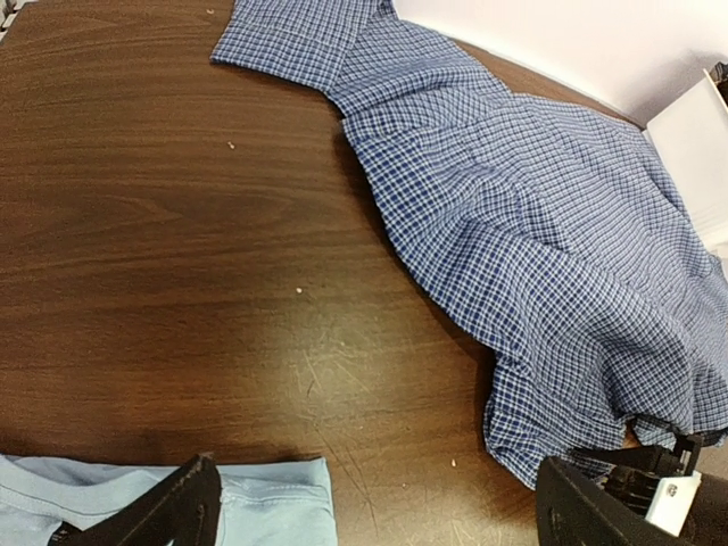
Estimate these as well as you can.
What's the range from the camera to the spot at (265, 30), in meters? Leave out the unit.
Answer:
0.264
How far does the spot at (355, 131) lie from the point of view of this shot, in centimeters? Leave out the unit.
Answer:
26.3
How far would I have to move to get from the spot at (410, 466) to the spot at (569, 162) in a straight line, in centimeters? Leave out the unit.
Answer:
35.2
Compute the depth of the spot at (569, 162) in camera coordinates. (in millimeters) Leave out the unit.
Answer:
374
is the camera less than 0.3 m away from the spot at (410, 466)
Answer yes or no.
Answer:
Yes
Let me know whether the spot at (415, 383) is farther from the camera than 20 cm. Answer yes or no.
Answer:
Yes
